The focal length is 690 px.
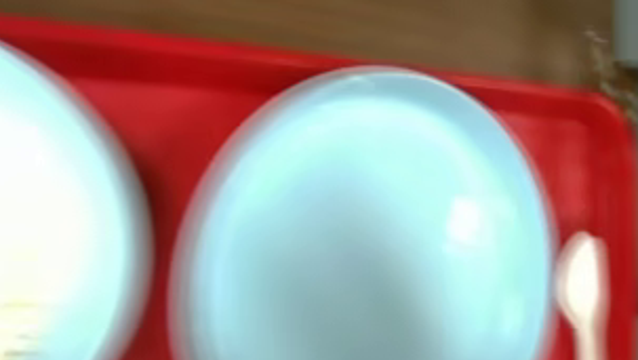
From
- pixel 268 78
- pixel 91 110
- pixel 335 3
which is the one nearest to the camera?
pixel 91 110

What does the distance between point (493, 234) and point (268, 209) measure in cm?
11.9

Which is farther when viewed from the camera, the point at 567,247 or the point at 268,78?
the point at 567,247

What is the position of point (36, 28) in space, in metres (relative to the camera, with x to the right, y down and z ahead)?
(-0.084, -0.045, 0.230)

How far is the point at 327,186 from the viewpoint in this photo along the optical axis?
0.949 ft

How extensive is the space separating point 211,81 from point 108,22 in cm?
3.8

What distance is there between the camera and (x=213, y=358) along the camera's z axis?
26.3cm

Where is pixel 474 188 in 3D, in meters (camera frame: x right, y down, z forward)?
(0.075, 0.004, 0.324)

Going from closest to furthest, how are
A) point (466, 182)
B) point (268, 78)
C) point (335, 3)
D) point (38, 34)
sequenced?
point (38, 34)
point (268, 78)
point (335, 3)
point (466, 182)

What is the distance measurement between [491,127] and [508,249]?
0.063m

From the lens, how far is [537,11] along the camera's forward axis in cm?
35.3

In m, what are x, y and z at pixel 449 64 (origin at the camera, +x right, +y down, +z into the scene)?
(0.063, -0.055, 0.326)

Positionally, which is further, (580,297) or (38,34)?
(580,297)

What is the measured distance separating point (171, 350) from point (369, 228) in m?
0.095

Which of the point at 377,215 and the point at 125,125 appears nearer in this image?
the point at 125,125

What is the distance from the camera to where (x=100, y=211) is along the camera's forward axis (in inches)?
8.49

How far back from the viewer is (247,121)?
27.7cm

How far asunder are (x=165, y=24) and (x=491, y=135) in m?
0.147

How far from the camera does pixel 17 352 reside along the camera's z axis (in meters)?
0.226

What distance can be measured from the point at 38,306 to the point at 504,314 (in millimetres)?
205

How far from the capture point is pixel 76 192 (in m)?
0.222

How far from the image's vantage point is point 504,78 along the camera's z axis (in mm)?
321

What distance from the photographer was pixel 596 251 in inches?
14.01
